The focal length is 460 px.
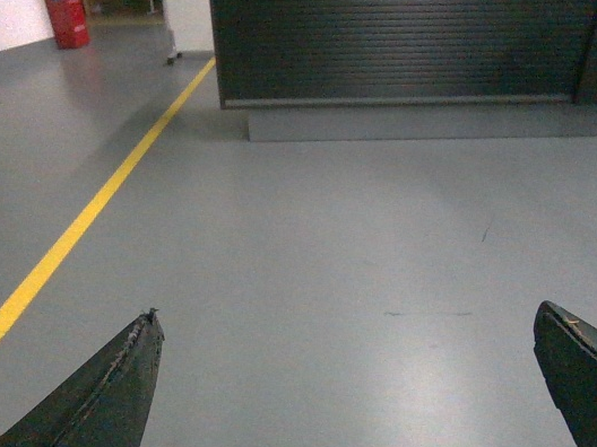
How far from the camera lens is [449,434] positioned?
718 mm

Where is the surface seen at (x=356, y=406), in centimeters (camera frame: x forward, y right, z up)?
(76.9, 9.9, -31.3)

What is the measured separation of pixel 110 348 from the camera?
0.281ft

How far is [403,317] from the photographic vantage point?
94.3cm

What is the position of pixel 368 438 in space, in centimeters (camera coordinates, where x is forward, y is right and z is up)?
(71.9, 11.1, -34.4)

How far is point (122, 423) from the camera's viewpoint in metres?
0.082

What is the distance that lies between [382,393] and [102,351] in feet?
2.550

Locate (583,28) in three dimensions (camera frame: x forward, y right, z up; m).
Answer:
(1.599, 1.008, 0.691)

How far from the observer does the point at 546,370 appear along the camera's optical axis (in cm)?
9.4

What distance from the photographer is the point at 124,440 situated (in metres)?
0.083

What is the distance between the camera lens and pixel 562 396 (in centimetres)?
8.8

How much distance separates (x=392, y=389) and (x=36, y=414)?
798mm

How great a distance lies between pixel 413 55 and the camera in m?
1.673

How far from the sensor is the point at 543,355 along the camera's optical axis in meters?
0.095
